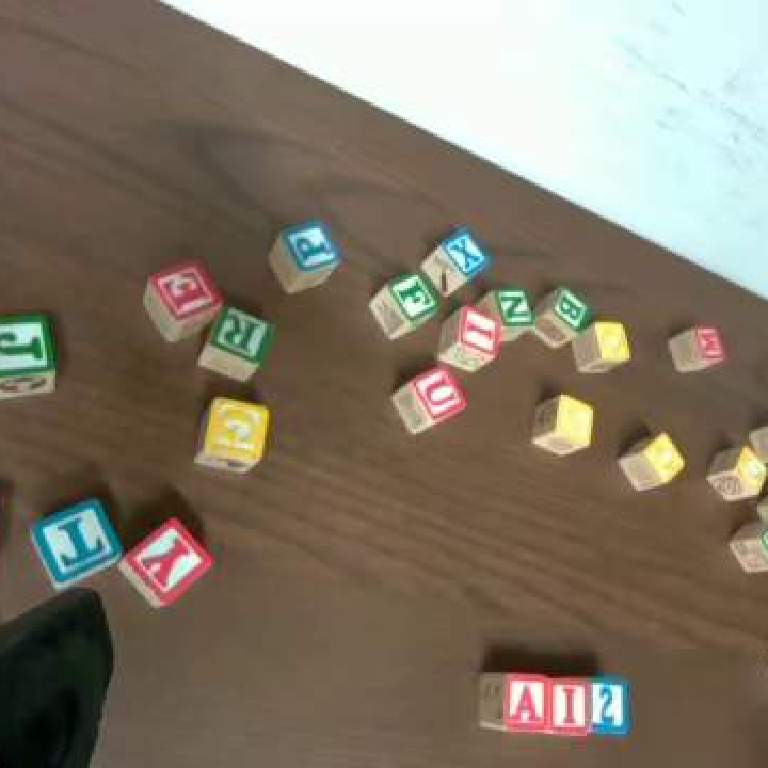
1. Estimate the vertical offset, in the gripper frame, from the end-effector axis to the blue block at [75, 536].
Move 129 millimeters down.
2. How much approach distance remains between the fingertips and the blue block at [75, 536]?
182 millimeters from the fingertips.
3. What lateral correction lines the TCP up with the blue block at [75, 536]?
About 165 millimeters left, I think.
